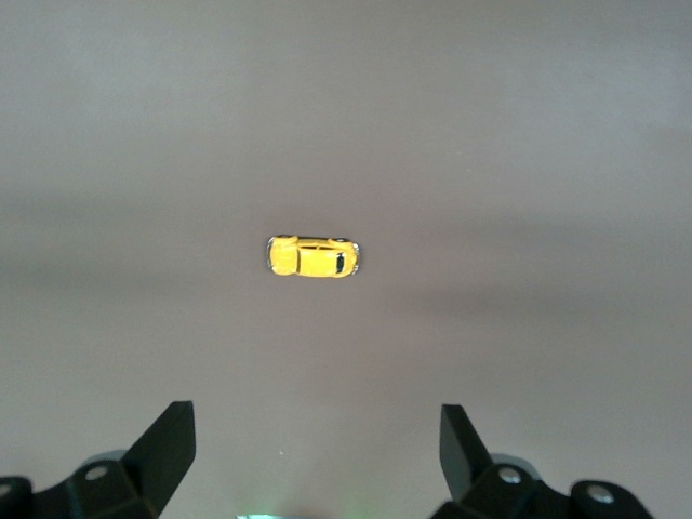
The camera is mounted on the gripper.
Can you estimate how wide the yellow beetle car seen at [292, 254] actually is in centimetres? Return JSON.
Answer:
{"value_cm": 4.8}
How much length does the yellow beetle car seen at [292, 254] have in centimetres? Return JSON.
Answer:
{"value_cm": 11.2}
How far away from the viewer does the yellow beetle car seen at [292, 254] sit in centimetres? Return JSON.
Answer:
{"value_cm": 49.8}
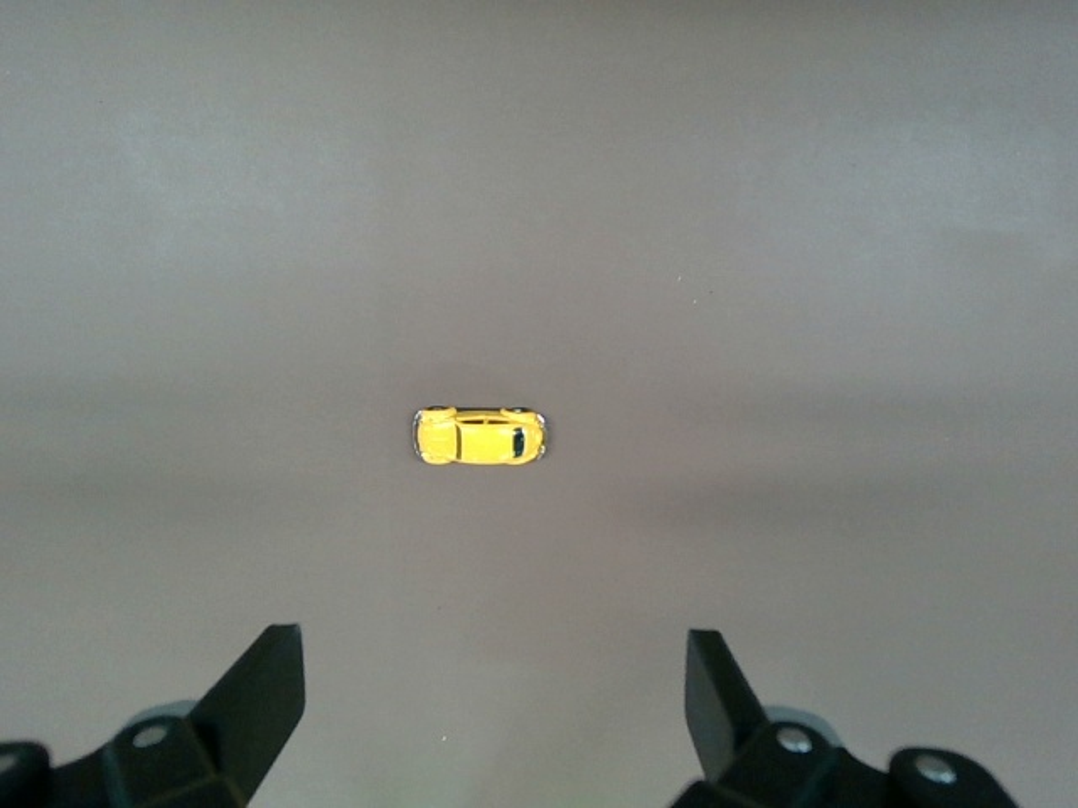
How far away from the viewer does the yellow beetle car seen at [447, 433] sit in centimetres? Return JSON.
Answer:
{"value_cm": 54.0}
